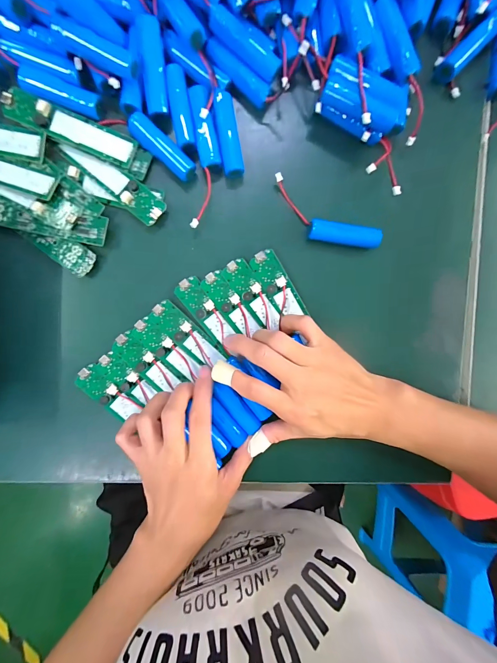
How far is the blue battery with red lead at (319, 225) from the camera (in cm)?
27.8
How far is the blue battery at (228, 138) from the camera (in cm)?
26.6
